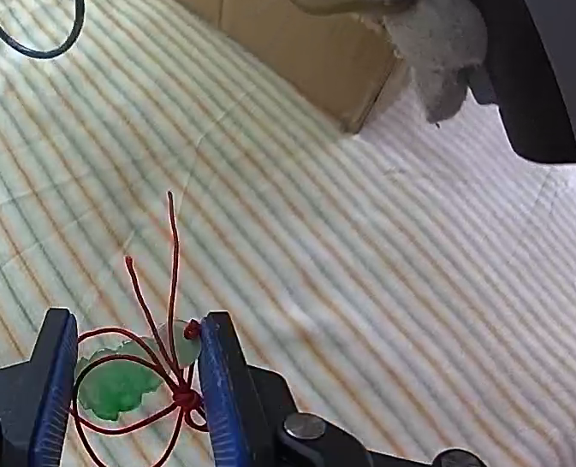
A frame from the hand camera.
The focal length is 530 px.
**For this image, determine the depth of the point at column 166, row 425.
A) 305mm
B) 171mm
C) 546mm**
B)

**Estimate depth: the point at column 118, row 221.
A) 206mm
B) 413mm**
A)

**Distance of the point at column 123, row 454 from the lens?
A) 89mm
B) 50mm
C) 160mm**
C)

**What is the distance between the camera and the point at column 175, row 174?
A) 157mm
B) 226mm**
B)

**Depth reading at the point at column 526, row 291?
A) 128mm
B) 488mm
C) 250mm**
C)

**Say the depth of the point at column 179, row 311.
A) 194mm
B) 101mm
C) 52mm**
A)

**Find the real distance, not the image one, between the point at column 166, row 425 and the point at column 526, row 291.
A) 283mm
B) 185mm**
B)

